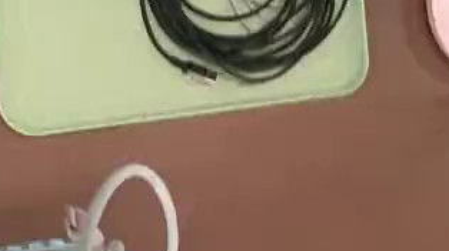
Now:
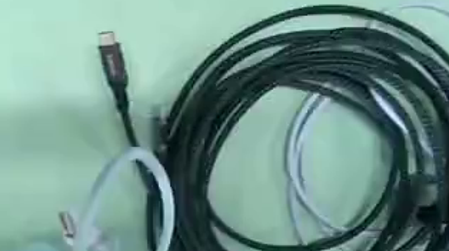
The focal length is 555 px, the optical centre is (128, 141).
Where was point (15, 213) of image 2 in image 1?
[59, 2]
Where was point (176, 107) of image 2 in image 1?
out of view
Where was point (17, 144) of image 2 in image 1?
out of view
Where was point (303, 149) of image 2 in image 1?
out of view
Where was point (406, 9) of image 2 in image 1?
out of view
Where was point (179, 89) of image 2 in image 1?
out of view
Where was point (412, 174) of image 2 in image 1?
out of view
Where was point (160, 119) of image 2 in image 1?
out of view
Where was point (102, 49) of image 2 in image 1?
out of view
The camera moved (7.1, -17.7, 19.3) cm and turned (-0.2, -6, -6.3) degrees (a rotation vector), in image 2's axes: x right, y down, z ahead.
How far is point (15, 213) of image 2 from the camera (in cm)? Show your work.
In image 1: (59, 2)
Lens distortion: small
With the camera's turn undone = (59, 2) rotated by (0.2, 6, 6.3) degrees = (133, -3)
Shift in y = -3 − 213 = -216 px
Pixels from centre = -3 − 141 = -144 px
Depth = (focal length × move down − pixels from centre × move ahead) ÷ shift = (555 × (-17.7) − (-144) × 19.3) ÷ (-216) = (-9823.5 − (-2779.2)) ÷ (-216) = -7044.3 ÷ (-216) = 32.6 cm
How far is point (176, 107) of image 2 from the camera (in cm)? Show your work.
In image 1: out of view, so can't triangulate
Estimated depth ≈ 32.4 cm
